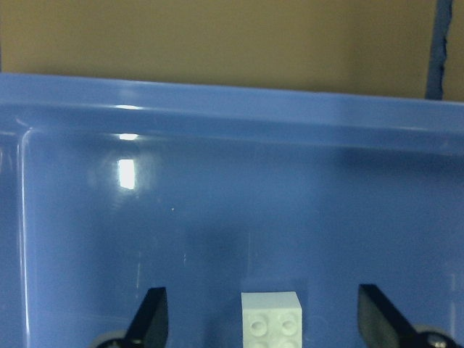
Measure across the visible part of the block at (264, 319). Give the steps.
Real size ~ 3.1 cm
Edge pixels: (242, 319), (301, 319)
Size in the image = 301 - 242 = 59 px
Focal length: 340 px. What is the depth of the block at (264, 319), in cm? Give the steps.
Depth = focal length * real size / size in the image = 340 * 3.1 / 59 = 17.9 cm
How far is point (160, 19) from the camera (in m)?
0.177
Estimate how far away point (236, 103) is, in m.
0.151
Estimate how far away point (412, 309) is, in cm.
19.9
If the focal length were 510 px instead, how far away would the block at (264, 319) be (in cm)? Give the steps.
Depth = focal length * real size / size in the image = 510 * 3.1 / 59 = 26.8 cm
